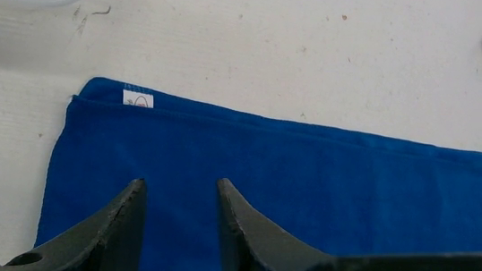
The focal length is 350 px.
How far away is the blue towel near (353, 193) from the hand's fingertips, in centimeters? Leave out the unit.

26.7

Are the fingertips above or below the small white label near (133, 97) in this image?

below

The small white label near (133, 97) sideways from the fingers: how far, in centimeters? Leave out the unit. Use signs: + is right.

-4.6

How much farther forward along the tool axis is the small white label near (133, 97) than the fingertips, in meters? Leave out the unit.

0.125

